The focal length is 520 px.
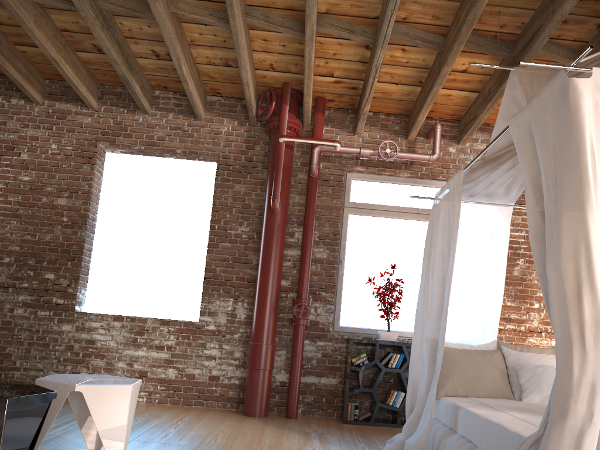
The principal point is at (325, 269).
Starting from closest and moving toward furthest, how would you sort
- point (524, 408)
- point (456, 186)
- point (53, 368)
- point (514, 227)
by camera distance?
point (524, 408) → point (456, 186) → point (53, 368) → point (514, 227)

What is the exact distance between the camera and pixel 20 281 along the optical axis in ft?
17.8

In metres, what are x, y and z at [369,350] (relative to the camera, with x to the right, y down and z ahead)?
(0.47, 0.86, 5.50)

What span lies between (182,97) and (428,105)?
106 inches

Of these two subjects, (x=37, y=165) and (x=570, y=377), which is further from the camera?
(x=37, y=165)

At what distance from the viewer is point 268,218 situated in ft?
17.4

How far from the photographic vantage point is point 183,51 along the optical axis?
4.64 metres

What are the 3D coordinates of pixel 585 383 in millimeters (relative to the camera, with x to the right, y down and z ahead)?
(1031, 451, 2047)

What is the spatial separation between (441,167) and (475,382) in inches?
108

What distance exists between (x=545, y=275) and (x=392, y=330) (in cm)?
330

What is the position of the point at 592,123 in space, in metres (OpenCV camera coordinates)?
(1.11, -0.61, 2.16)

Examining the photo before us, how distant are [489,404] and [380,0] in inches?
123

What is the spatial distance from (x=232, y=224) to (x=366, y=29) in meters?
2.40

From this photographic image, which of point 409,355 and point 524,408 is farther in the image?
point 409,355

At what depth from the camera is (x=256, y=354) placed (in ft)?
16.9

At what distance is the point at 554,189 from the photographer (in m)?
2.28

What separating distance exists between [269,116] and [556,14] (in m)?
2.81

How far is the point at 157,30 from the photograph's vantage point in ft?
15.1

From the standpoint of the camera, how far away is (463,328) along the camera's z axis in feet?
14.0

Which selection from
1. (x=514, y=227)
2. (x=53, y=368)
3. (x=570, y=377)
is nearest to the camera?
(x=570, y=377)

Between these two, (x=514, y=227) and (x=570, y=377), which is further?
(x=514, y=227)

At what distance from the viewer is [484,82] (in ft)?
16.5

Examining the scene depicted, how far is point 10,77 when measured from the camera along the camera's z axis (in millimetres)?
5099
